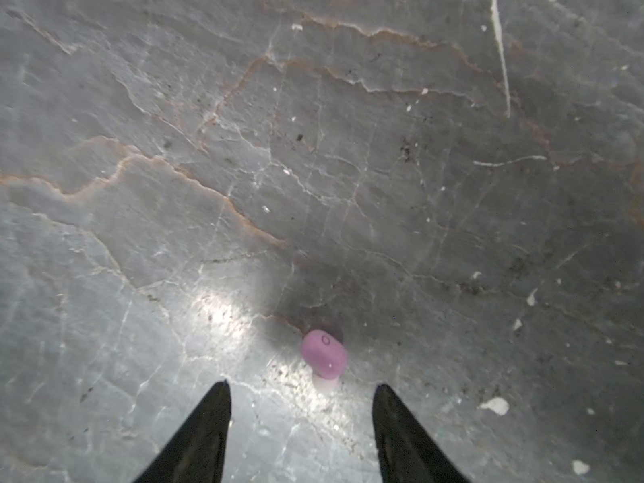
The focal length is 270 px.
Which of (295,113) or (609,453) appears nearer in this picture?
(295,113)

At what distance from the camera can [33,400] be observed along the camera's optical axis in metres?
0.124

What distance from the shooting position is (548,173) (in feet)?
0.426

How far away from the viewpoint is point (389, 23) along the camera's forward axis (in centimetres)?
12.1

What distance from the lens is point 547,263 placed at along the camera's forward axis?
0.133m

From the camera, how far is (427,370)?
0.440 ft

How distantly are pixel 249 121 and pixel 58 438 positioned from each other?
17.3 centimetres

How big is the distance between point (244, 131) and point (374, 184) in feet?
0.206

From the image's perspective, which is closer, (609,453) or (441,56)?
(441,56)

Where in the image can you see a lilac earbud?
(323, 356)

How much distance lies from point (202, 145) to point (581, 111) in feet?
0.559

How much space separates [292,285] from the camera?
0.417 ft

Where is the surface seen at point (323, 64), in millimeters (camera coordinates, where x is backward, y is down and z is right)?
(-120, -73, 0)

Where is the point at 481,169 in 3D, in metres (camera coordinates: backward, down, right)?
(-0.128, -0.030, 0.072)

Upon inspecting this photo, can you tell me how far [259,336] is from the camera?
12.8cm

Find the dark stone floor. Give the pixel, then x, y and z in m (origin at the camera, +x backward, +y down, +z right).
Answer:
[351,166], at (-0.124, -0.032, 0.013)

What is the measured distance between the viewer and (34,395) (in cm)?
12.4

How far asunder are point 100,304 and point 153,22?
0.402 ft

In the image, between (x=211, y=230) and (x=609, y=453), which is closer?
(x=211, y=230)
